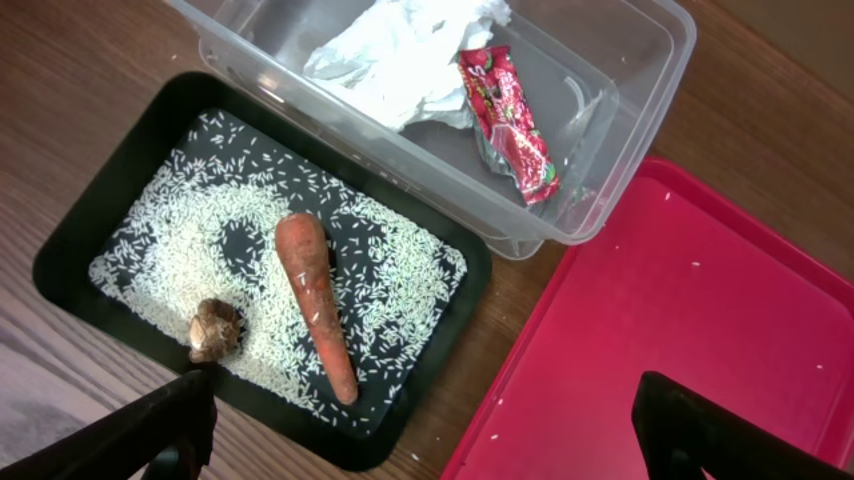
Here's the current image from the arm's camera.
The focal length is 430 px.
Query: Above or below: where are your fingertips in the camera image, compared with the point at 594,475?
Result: above
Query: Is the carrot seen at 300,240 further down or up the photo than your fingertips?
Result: up
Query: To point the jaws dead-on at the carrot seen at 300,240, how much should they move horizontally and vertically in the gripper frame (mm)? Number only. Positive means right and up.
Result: (-89, -62)
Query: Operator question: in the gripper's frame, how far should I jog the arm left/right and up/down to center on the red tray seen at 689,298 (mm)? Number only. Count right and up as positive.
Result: (228, -137)
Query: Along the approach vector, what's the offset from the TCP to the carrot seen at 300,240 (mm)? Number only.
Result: 203
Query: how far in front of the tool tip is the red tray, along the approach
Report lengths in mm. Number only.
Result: 244
